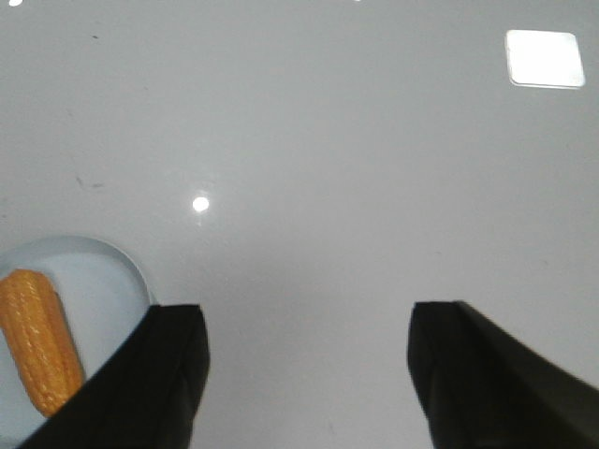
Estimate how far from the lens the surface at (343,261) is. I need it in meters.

0.437 meters

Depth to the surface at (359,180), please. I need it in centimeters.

47.8 centimeters

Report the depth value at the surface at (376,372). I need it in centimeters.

39.2 centimeters

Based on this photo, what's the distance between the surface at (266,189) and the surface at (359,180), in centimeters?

9.7 centimeters

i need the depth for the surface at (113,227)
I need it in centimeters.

45.2 centimeters

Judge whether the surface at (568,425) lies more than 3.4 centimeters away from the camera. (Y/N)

Y

